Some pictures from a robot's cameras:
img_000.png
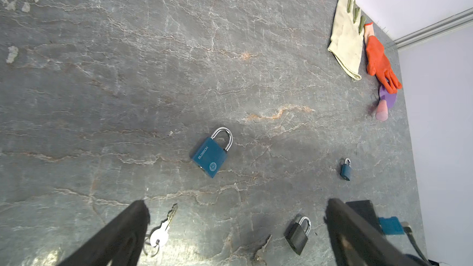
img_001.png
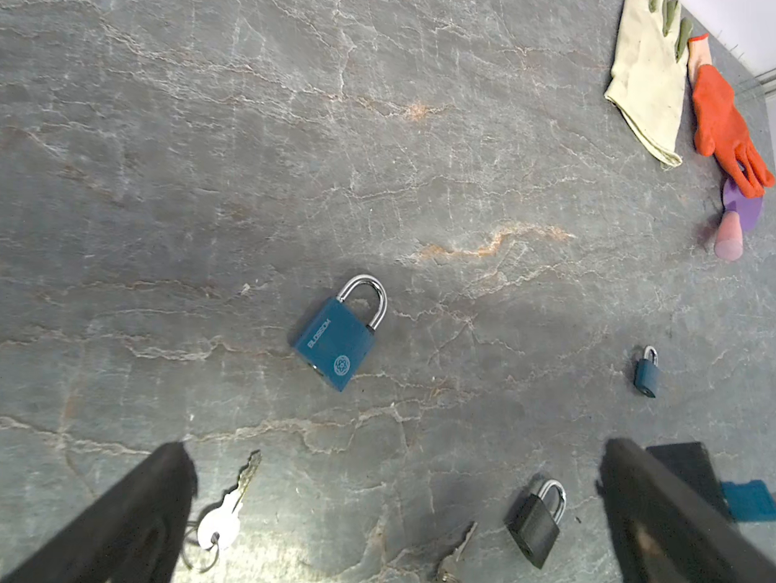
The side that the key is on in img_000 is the left.
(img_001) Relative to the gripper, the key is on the left.
